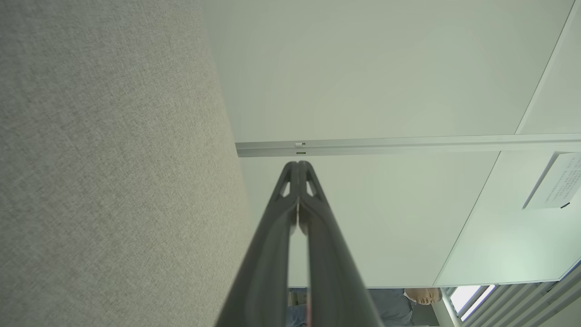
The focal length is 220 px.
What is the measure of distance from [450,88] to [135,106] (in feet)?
2.42

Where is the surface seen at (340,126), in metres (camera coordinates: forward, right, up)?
(0.724, 0.160, 0.095)

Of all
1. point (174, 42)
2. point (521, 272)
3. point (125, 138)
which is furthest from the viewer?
point (521, 272)

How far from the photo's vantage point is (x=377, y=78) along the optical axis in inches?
24.52

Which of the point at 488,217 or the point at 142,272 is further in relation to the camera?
the point at 488,217

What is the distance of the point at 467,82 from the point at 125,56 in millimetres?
766

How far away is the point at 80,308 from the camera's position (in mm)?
132

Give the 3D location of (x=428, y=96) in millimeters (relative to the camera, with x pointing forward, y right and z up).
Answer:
(632, 395, 171)

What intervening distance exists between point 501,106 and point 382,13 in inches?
17.97

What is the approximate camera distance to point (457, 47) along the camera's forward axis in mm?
556

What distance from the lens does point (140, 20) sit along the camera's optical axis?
0.621ft

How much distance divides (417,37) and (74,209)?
0.71 m

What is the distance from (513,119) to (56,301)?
3.262 feet

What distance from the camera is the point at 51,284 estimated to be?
0.384 feet

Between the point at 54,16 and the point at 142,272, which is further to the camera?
the point at 142,272

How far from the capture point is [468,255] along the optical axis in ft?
3.25

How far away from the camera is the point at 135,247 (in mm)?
178

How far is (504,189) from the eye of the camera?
2.573 feet

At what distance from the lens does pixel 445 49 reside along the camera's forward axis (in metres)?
0.56

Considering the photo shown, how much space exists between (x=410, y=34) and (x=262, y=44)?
0.39 m

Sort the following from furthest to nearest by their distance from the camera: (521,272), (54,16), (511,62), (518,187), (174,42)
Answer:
(521,272) → (518,187) → (511,62) → (174,42) → (54,16)

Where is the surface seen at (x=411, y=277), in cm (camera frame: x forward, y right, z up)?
(111.1, 61.3, -62.9)
